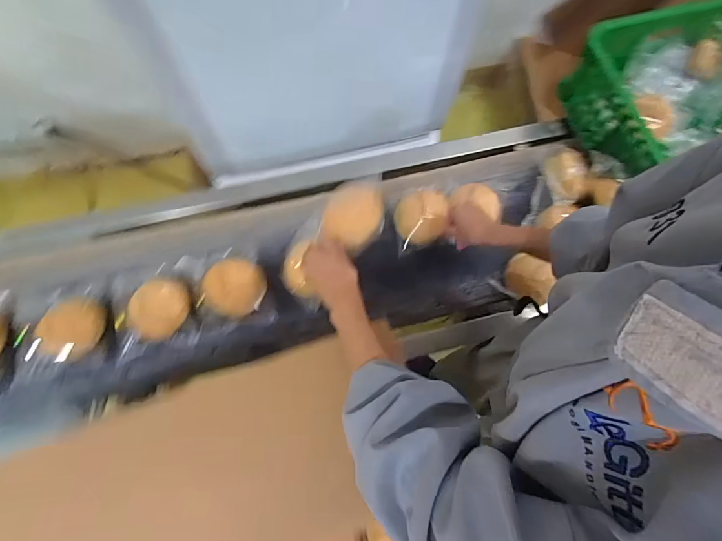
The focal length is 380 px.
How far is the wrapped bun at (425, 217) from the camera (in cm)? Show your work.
Edges: (421, 189), (421, 245)
True span ≈ 10.5 cm
Span in pixels = 245 - 189 = 56 px
Distance = focal length · true span / span in pixels = 380 · 10.5 / 56 = 71.2 cm
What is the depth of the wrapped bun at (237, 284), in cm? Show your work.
Edges: (200, 287), (267, 287)
True span ≈ 11.5 cm
Span in pixels = 267 - 200 = 67 px
Distance = focal length · true span / span in pixels = 380 · 11.5 / 67 = 65.2 cm
